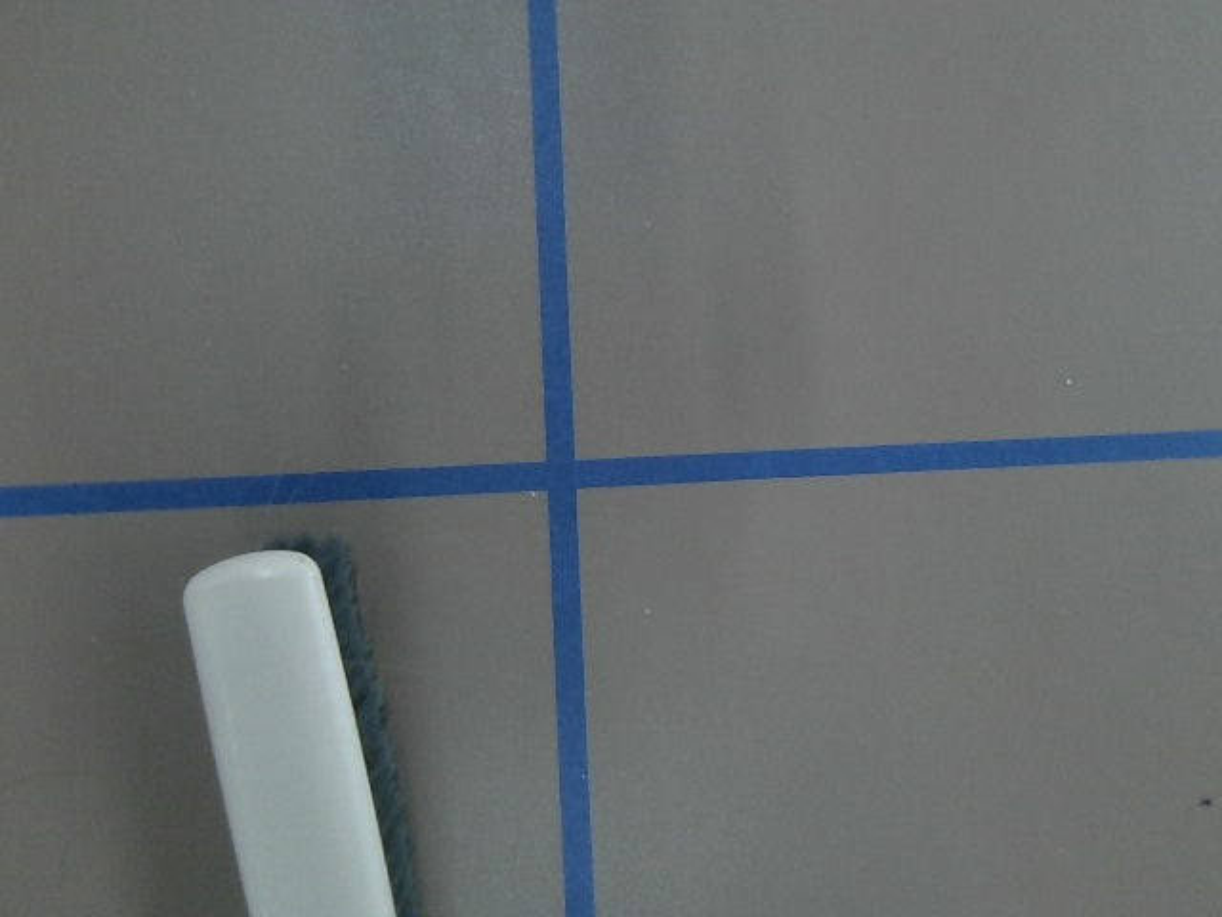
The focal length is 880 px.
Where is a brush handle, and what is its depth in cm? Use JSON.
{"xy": [277, 705], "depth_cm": 23.9}
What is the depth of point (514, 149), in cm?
30.1
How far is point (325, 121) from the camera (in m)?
0.295
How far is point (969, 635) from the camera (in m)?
0.311
